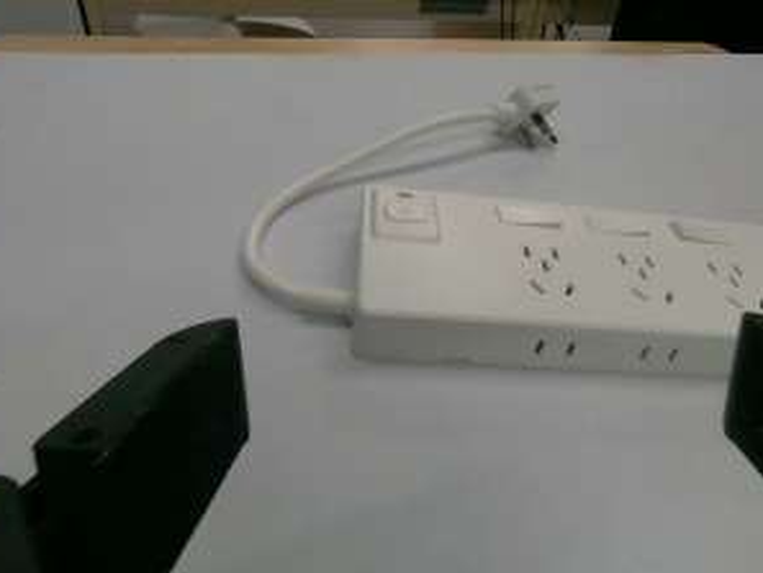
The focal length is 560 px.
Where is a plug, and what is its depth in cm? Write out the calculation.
Position in the image: (530, 104)
Opposite edges: (526, 136), (529, 85)
Size in pixels = √((529 − 526)² + (136 − 85)²) = 51 px
Physical size ≈ 3.2 cm
Depth = focal length × physical size ÷ size in pixels = 560 × 3.2 ÷ 51 = 35.1 cm
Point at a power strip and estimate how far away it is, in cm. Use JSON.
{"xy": [507, 283], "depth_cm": 22.1}
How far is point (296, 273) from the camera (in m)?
0.245
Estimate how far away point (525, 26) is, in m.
1.607
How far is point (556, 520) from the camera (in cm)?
17.7
